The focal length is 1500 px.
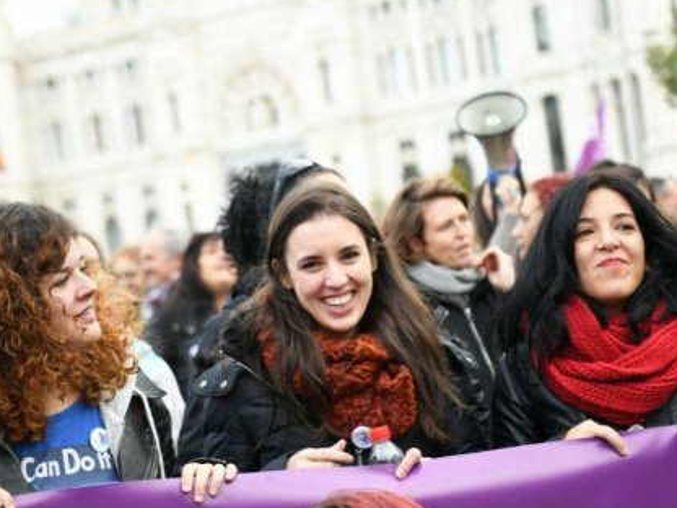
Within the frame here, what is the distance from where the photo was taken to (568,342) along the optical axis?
148 inches

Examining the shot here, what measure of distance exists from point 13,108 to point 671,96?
35180 millimetres

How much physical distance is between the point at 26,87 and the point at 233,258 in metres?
57.6

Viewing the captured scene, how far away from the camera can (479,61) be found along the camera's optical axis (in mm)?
51018

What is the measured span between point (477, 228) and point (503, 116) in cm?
90

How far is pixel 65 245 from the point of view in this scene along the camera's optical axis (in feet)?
12.3

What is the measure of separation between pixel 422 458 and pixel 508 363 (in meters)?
0.49

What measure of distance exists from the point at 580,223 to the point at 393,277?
525mm

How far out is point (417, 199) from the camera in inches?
222

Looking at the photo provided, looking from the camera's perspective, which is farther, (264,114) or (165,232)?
(264,114)

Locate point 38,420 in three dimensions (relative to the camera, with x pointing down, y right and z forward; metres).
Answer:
(0.41, -0.74, 3.70)

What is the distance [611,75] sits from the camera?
44114 millimetres

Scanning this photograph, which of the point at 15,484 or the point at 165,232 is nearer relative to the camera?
the point at 15,484

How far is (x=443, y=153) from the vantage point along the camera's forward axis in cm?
5217

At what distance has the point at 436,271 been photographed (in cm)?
543

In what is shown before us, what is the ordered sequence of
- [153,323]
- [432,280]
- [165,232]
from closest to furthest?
[432,280] < [153,323] < [165,232]

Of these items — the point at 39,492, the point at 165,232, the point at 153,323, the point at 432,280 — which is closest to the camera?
the point at 39,492

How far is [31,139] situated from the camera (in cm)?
6149

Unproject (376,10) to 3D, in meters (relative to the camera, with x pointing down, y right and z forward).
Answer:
(-8.58, 1.35, 52.93)

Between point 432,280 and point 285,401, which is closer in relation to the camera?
point 285,401

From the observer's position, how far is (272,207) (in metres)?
5.03

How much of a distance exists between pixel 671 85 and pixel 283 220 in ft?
85.9

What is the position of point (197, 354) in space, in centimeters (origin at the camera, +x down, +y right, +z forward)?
(31, -43, 458)
